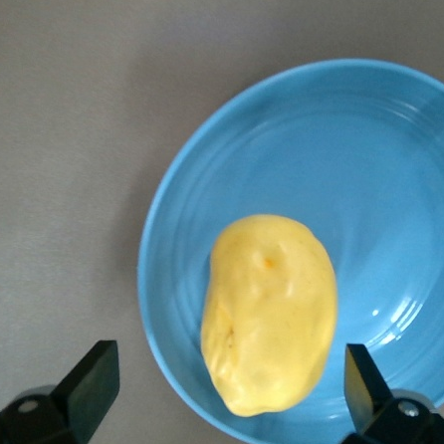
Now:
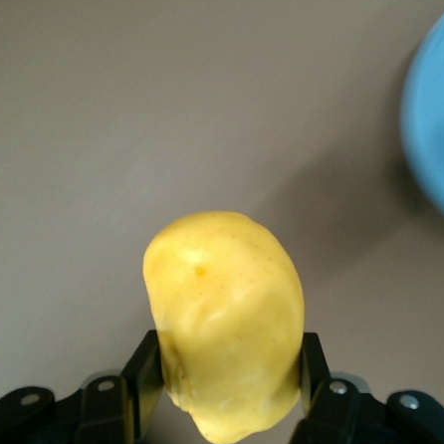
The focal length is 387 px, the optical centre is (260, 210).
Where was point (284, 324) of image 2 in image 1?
moved
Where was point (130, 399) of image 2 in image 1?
on the gripper
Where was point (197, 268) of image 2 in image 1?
moved
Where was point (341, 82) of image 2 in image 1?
[63, 346]
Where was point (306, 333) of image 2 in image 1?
on the gripper
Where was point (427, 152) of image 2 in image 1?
hidden
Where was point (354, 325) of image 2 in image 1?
out of view
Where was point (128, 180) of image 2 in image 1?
out of view
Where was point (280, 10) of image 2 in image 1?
out of view
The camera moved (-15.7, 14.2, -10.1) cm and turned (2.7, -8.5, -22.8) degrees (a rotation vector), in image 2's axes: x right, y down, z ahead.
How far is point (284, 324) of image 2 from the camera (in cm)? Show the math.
Match in image 1: it moved, so can't triangulate
Estimated depth ≈ 13.6 cm
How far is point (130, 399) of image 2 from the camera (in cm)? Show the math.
Match in image 1: it moves with the camera, so can't triangulate
Estimated depth ≈ 11.9 cm
